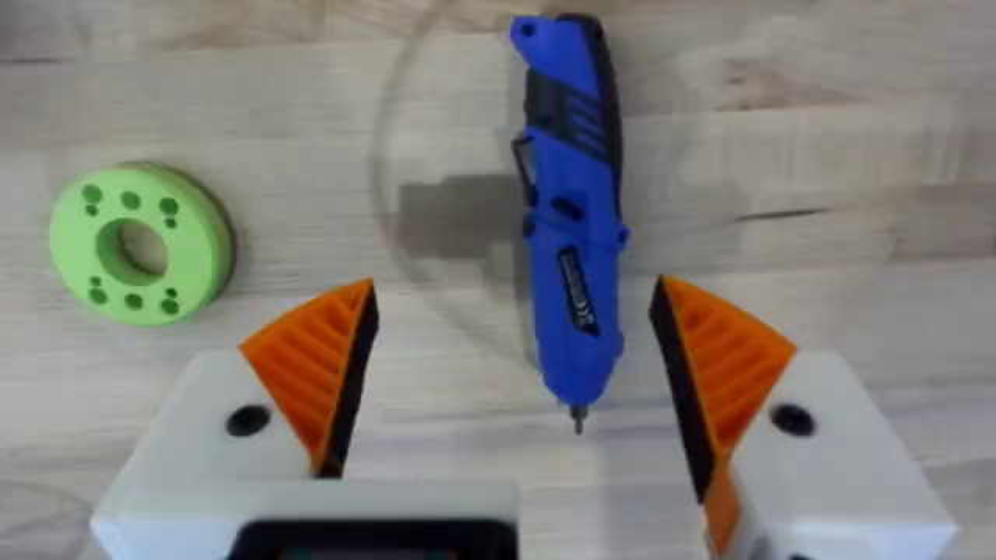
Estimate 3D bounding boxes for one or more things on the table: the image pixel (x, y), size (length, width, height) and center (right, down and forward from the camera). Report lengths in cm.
- blue electric screwdriver: [568, 153]; [20.7, 5.1, 4.5]; [3.9, -2.7, 30.2] cm
- green plastic ring: [86, 220]; [9.1, 8.4, 2.2]; [-19.1, -2.0, 31.4] cm

